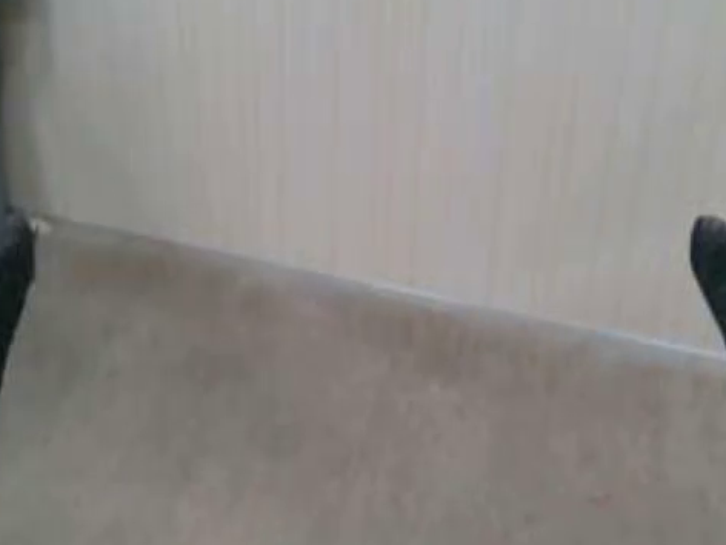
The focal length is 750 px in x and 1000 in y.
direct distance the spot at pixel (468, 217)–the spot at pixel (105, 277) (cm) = 44.9
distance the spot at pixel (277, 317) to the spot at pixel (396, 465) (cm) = 22.6
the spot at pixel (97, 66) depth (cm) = 90.8
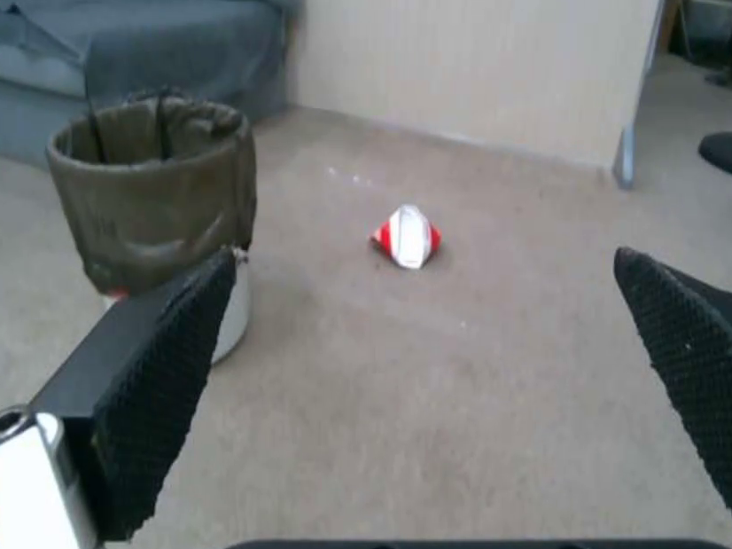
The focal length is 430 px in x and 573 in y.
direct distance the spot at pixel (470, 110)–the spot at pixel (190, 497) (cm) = 128.4
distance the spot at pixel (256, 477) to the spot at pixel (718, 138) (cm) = 188.6
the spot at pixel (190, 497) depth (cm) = 51.0
